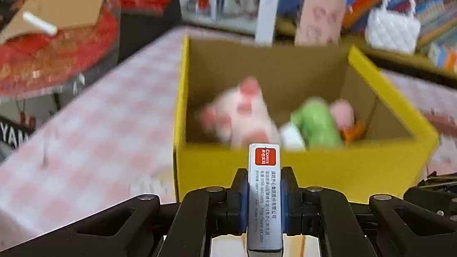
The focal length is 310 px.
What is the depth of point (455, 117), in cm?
54.5
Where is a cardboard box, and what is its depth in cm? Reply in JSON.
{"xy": [385, 163], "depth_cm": 25.7}
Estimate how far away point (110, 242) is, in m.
0.064
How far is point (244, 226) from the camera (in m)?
0.100
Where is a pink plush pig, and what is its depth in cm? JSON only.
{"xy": [236, 117], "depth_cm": 34.0}
